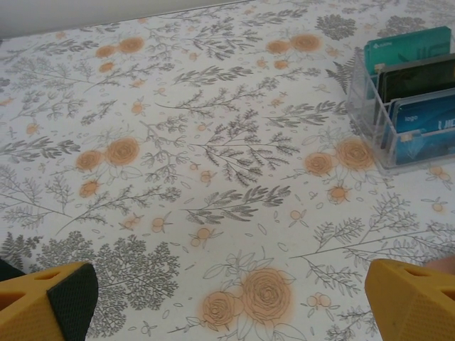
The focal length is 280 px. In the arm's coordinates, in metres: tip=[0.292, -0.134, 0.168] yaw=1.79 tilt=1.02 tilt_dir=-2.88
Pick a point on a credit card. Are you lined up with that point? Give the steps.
Credit card: pixel (419, 45)
Where the gripper would land if lowered vertically: (245, 319)
Gap right in the image ≈ 0.191 m
Gap up in the image ≈ 0.236 m
Image right, in the arm's axes = (cos(yaw), sin(yaw)) = (cos(1.79), sin(1.79)) = (-0.217, 0.976)
Image up, in the arm's axes = (-sin(yaw), cos(yaw)) = (-0.976, -0.217)
Move = gap right × image right + gap up × image up = 0.191 × (-0.217, 0.976) + 0.236 × (-0.976, -0.217) = (-0.272, 0.135) m
Target = tip + move = (0.292, -0.134) + (-0.272, 0.135) = (0.020, 0.001) m
Distance to move = √((-0.272)² + 0.135²) = 0.304 m
Lined up (within 0.02 m)? 0.304 ≥ 0.02, so no
